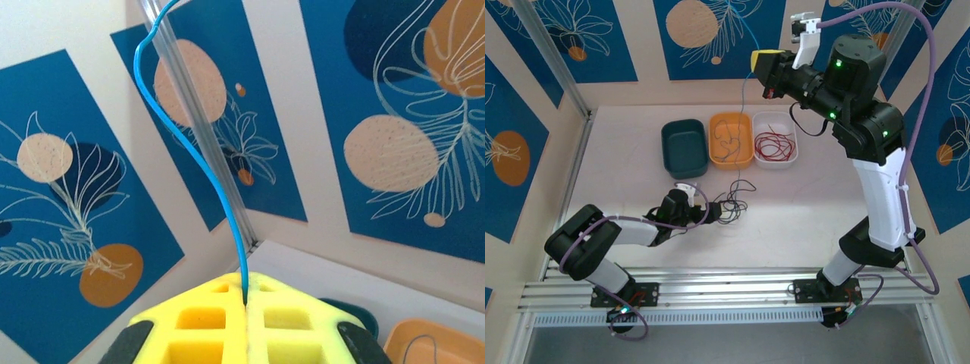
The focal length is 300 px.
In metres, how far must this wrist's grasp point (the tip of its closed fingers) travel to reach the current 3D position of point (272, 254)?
0.897

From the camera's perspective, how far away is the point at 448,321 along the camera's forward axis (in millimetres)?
615

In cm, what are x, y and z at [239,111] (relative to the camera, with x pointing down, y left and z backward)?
(-18.1, 0.5, -76.8)

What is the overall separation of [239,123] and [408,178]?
1.382ft

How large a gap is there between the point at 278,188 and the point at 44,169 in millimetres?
566

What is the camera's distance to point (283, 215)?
0.899 m

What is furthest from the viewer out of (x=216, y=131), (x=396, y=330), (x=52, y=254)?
(x=216, y=131)

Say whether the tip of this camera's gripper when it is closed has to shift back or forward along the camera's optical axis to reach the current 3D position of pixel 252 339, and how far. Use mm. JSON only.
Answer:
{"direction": "back", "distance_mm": 35}

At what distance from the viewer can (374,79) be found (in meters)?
0.502

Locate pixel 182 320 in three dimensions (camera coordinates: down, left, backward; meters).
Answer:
(0.033, 0.014, -0.069)

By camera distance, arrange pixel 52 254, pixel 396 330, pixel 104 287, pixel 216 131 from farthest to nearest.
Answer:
1. pixel 216 131
2. pixel 104 287
3. pixel 52 254
4. pixel 396 330

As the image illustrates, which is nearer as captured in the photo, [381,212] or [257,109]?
[381,212]

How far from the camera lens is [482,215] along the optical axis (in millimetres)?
513

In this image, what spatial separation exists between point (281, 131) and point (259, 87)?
0.373ft

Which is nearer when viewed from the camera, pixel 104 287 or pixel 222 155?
pixel 104 287

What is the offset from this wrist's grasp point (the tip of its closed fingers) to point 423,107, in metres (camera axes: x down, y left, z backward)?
(-0.154, -0.294, -0.383)

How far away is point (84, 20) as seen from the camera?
651mm

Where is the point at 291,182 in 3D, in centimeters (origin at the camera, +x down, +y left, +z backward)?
(0.3, -13.3, -79.1)

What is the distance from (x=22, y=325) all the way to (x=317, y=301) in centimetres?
78.3

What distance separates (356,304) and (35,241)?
74.3 cm

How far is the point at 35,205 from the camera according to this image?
2.038 feet

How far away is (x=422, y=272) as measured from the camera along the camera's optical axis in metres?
0.668

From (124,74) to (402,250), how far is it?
2.548 feet

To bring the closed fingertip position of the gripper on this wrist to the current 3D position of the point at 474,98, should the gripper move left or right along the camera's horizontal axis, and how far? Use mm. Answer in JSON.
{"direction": "right", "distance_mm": 336}

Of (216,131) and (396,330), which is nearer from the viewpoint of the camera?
(396,330)

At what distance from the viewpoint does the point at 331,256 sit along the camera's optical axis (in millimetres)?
857

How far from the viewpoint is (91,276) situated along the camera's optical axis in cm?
71.5
